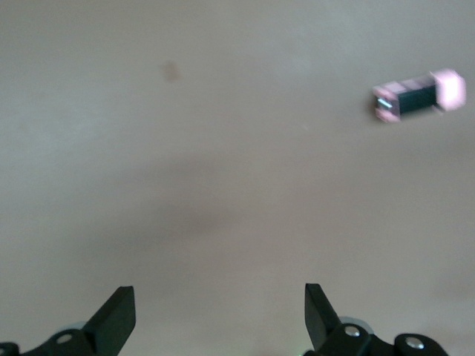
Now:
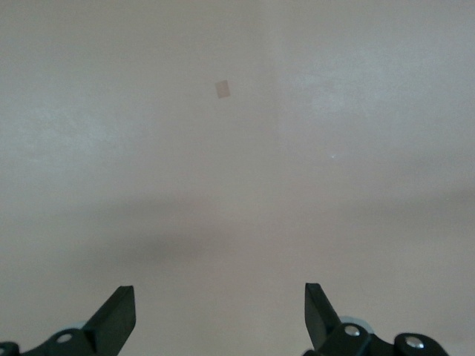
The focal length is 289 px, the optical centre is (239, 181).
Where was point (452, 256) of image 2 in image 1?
[449, 209]
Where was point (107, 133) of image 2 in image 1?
[54, 143]
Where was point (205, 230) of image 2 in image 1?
[181, 224]
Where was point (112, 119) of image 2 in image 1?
[55, 126]
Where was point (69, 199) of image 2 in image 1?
[36, 216]
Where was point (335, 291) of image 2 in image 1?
[328, 263]
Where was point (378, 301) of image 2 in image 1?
[374, 266]
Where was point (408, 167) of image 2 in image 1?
[390, 121]
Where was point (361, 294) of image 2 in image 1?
[355, 262]
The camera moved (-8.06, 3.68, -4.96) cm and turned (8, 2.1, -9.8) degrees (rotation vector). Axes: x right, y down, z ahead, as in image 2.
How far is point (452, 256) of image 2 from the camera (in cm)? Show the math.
Same point in image 1: (449, 209)
Lens distortion: small
Corrected for the turn = (449, 209) rotated by (-8, -2.1, 9.8) degrees = (428, 284)
Shift in y = 284 - 256 = 28 px
Pixels from centre = 284 - 181 = 103 px
Depth = (focal length * move down - pixels from centre * move ahead) / shift = (289 * 3.68 - 103 * (-4.96)) / 28 = (1063.52 - (-510.88)) / 28 = 1574.4 / 28 = 56.2 cm
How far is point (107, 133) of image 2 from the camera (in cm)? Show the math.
Same point in image 1: (54, 143)
Lens distortion: small
Corrected for the turn = (54, 143) rotated by (-8, -2.1, 9.8) degrees = (48, 151)
Shift in x = 48 - 107 = -59 px
Pixels from centre = 48 - 239 = -191 px
Depth = (focal length * move right - pixels from centre * move ahead) / shift = (289 * (-8.06) - (-191) * (-4.96)) / (-59) = (-2329.34 - 947.36) / (-59) = -3276.7 / (-59) = 55.5 cm
